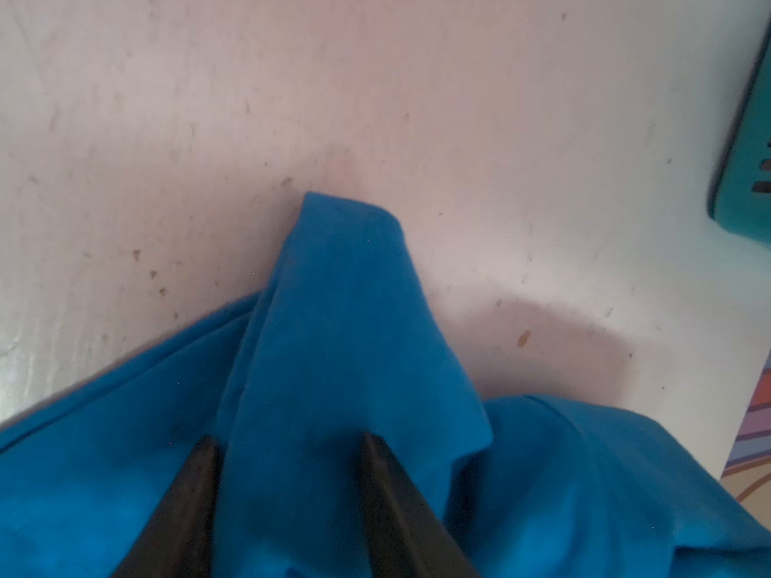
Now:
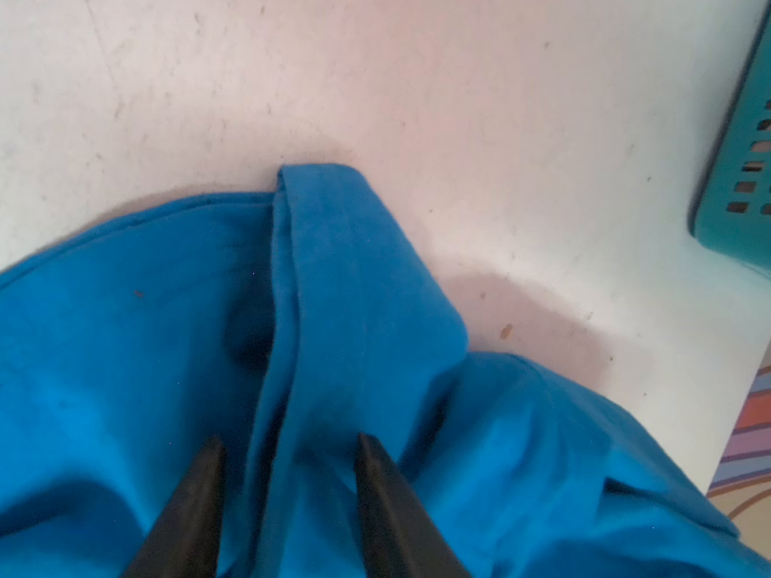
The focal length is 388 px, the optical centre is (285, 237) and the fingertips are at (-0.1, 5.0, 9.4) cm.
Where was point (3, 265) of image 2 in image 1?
out of view
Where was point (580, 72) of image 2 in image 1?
[599, 45]
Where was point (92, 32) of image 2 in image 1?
[11, 20]
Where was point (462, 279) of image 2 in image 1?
[476, 288]
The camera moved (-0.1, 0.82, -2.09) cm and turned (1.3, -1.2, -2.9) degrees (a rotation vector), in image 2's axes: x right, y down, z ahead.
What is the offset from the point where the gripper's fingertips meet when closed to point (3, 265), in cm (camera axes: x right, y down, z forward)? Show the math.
In image 1: out of view, so can't triangulate
Estimated depth: about 10.3 cm
Right of the camera = (x - centre x) * depth / focal length = (3 - 285) * 10.3 / 388 = -7.5 cm
Down from the camera = (y - centre y) * depth / focal length = (265 - 237) * 10.3 / 388 = 0.7 cm
From the fingertips = (right, down, depth) - fingertips = (-7.5, 0.7, 10.3) - (-0.1, 5.0, 9.4) = (-7.4, -4.3, 0.9) cm
Between the fingers? no
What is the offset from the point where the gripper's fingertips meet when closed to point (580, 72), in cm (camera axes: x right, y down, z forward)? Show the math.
In image 1: (599, 45)
Lens distortion: small
Corrected for the turn = (599, 45) rotated by (-1.3, 1.2, 2.9) degrees = (618, 69)
Parallax in x = 618 - 580 = 38 px
Pixels from centre = 618 - 285 = 333 px
Depth = (focal length * move right - pixels from centre * move ahead) / parallax = (388 * (-0.1) - 333 * (-2.09)) / 38 = (-38.8 - (-695.97)) / 38 = 657.17 / 38 = 17.3 cm
Right of the camera: about 13.2 cm
Down from the camera: about -6.9 cm
From the fingertips = (right, down, depth) - fingertips = (13.2, -6.9, 17.3) - (-0.1, 5.0, 9.4) = (13.3, -11.9, 7.9) cm
Between the fingers? no
